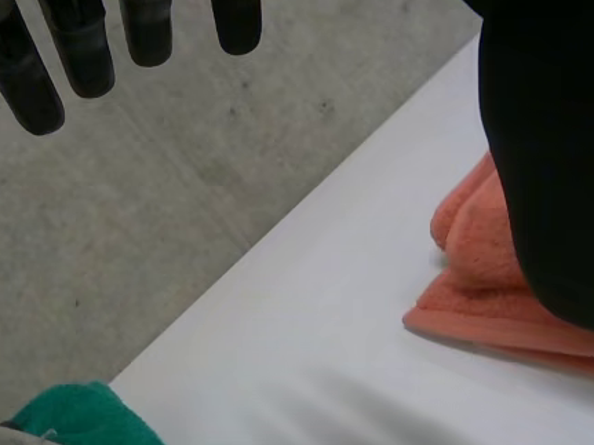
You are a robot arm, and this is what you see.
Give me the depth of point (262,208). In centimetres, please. 73.1 cm
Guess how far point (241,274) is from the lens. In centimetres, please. 65.2 cm
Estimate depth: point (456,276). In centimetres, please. 32.4 cm
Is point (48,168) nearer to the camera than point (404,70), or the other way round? point (48,168)
